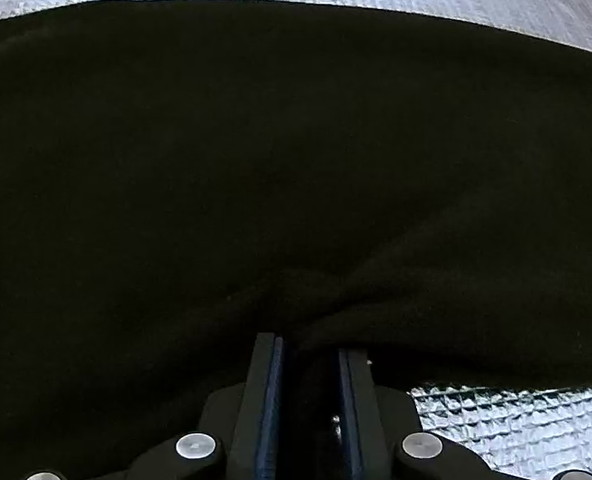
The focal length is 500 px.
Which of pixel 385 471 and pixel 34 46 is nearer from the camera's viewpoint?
pixel 385 471

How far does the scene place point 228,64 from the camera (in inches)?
6.51

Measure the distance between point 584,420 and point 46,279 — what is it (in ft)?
0.523

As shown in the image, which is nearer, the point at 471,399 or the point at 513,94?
the point at 471,399

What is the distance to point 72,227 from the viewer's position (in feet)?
0.414

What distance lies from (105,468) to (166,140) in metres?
0.094

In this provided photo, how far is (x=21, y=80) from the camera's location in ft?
0.483

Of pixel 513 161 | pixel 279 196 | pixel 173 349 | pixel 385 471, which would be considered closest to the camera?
pixel 385 471

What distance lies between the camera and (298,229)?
13.8 centimetres

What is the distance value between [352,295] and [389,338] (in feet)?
0.049

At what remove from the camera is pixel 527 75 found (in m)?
0.198

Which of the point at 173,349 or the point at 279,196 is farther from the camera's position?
the point at 279,196

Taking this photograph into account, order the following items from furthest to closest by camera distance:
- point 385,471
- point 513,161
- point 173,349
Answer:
point 513,161
point 173,349
point 385,471

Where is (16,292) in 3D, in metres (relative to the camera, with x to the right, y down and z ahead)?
(-0.072, 0.014, 0.115)

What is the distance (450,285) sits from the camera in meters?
0.131

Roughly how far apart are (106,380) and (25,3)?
6.87 inches

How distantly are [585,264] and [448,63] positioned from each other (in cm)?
9.7

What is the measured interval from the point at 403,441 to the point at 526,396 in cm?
7.5

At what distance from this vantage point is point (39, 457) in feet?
0.320

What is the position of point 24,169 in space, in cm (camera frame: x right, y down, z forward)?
(-8.1, -2.0, 13.3)

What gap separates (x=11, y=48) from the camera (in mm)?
151

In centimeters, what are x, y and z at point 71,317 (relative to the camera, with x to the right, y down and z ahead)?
(-5.5, 2.0, 11.4)

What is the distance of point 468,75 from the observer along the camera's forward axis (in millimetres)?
189
